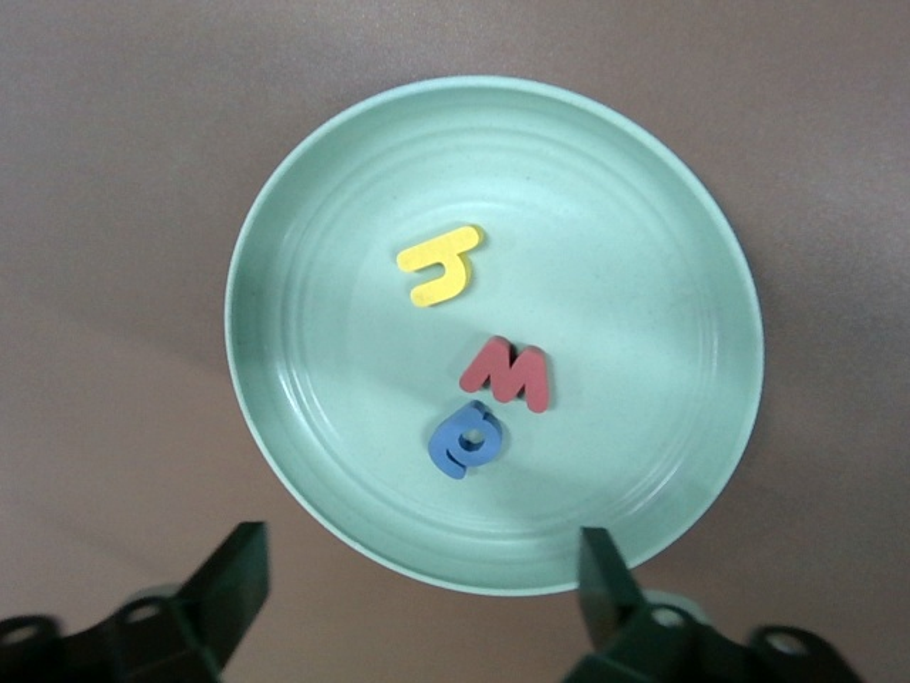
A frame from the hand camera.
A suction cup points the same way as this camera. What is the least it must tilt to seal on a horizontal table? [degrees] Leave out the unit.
22
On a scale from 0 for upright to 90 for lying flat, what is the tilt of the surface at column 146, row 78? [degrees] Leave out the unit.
90
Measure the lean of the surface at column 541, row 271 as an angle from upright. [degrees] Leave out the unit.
89
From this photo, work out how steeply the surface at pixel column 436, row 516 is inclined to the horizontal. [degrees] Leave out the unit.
24
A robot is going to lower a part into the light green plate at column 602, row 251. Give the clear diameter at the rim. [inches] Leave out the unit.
7.5
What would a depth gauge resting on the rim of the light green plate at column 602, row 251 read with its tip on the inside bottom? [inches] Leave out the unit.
1.0
